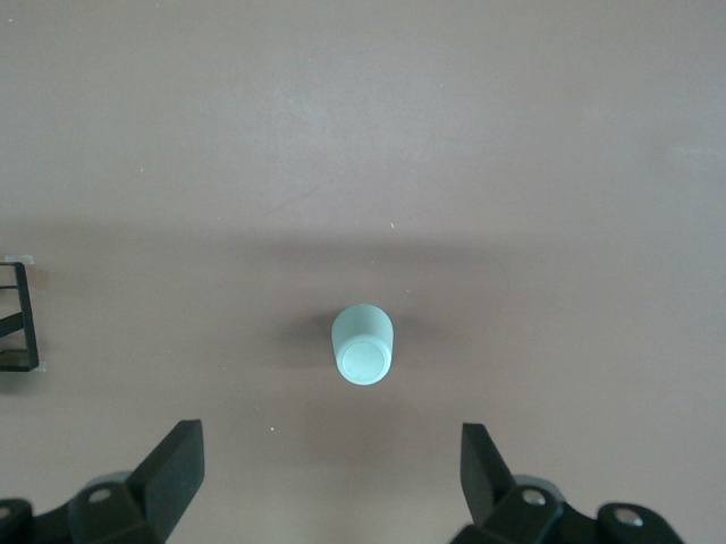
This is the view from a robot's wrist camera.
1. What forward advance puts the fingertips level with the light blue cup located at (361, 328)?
0.297 m
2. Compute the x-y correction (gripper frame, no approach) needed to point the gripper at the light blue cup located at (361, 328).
0.009 m to the right and 0.032 m down
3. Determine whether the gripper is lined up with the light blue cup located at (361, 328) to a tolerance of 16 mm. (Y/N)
N
